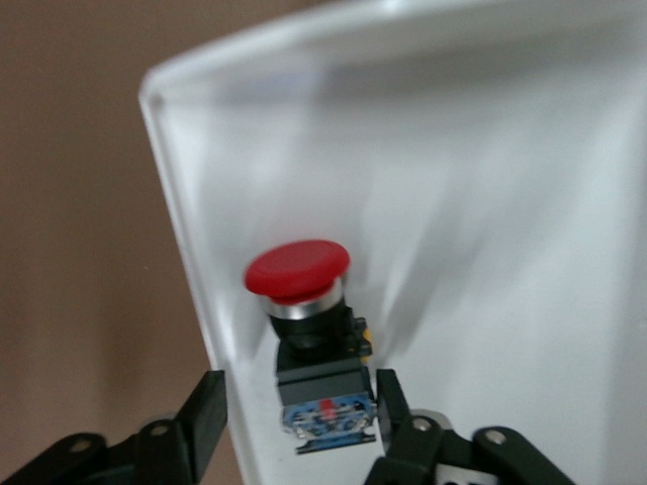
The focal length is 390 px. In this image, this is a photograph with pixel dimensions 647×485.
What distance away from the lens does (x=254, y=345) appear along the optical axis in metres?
0.240

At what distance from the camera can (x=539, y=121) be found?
7.36 inches

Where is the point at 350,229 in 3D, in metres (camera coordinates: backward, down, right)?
(-0.209, -0.008, 0.013)

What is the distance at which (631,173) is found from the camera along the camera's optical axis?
18.2cm

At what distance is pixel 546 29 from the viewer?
17.7 cm

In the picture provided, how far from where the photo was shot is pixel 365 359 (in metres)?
0.209

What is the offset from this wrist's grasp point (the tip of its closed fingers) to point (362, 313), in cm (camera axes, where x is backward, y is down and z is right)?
(-5.8, -2.0, 3.1)

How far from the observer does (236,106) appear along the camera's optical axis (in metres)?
0.205

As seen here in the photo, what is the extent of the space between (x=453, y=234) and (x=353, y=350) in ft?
0.261

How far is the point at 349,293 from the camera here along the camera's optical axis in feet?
0.713

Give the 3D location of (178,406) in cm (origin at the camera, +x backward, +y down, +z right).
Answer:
(-28.0, 11.7, -10.6)

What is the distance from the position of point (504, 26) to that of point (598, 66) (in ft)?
0.154

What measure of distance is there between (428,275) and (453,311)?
0.088ft

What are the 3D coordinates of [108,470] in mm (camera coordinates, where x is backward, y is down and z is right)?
(-102, 60, -57)

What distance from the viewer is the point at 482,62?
0.601ft

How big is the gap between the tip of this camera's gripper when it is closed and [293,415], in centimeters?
3.3

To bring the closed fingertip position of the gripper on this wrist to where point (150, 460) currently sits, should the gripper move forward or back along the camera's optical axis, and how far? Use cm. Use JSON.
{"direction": "back", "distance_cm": 6.9}

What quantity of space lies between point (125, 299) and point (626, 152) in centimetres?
29.4

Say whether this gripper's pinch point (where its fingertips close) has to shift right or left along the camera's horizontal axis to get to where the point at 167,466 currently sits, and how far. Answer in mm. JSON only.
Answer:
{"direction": "left", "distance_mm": 26}

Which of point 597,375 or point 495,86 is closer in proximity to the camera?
point 495,86

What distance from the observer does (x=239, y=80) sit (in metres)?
0.201

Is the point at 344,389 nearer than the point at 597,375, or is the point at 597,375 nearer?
the point at 344,389

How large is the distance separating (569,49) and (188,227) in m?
0.211

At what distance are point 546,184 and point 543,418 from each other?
134 millimetres

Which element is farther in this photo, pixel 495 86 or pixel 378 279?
pixel 378 279
